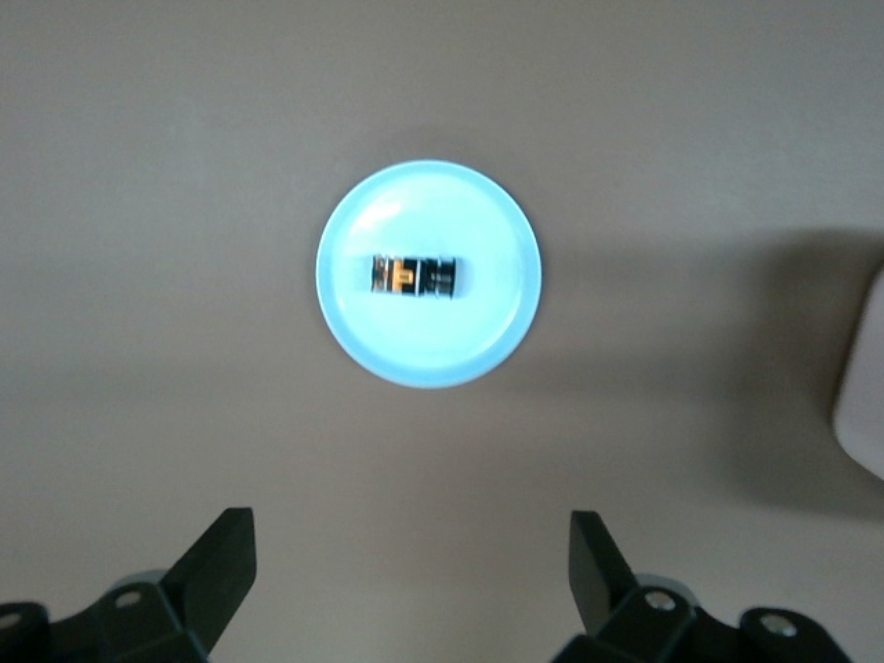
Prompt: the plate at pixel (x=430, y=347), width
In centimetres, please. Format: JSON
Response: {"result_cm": 18.6}

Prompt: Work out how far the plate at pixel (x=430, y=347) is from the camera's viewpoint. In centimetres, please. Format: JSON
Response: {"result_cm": 46.6}

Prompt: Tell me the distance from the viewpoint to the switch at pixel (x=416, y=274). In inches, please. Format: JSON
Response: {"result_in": 16.7}

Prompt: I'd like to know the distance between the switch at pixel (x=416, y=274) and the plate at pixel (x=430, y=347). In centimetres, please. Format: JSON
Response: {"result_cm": 7.3}

